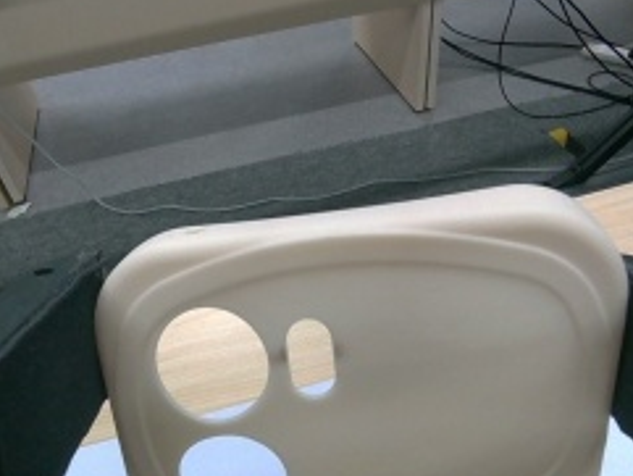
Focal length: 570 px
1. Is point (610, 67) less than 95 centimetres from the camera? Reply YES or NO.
NO
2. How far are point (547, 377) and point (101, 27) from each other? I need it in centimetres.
144.2 centimetres
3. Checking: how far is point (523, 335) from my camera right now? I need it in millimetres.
88 millimetres
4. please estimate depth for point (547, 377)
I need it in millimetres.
90 millimetres
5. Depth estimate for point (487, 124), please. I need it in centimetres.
161.6 centimetres
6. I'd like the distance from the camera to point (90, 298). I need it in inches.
3.4 inches
